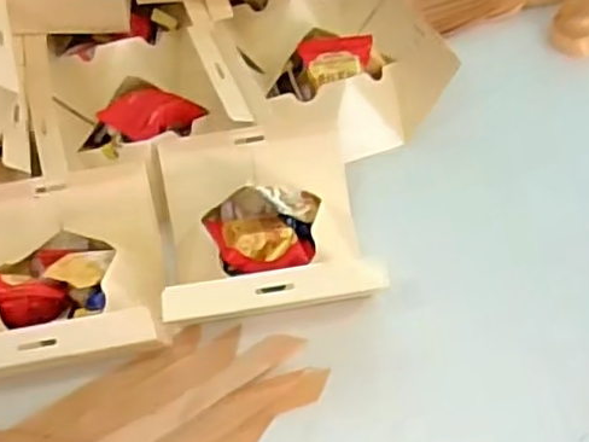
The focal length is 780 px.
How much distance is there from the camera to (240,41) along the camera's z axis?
677 mm

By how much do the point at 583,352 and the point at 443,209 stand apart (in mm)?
135

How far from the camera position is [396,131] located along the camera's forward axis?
596mm

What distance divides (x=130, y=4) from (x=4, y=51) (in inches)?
5.67

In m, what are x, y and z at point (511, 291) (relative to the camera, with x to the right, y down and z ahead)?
(0.139, 0.045, 0.505)

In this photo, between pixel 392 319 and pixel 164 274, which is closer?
pixel 392 319

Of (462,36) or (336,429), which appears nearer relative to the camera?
(336,429)

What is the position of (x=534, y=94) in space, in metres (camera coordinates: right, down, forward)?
(0.190, -0.100, 0.624)

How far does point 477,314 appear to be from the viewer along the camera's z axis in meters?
0.493

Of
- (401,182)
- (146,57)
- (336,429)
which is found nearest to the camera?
(336,429)

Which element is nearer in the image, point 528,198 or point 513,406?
point 513,406

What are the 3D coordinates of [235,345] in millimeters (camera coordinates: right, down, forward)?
(-37, 78, 484)

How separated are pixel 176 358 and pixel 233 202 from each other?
11.3 centimetres

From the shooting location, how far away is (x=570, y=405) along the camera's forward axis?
17.79 inches

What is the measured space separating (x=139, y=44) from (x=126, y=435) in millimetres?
330

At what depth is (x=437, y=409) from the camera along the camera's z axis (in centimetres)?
45.3

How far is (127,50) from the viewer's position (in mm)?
632

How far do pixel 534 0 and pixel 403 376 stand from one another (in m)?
0.388

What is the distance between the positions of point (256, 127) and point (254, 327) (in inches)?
5.56

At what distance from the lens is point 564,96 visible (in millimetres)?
624

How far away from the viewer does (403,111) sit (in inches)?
23.74

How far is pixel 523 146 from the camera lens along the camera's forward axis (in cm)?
59.3

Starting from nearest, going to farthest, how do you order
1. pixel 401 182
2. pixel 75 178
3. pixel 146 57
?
pixel 75 178 < pixel 401 182 < pixel 146 57
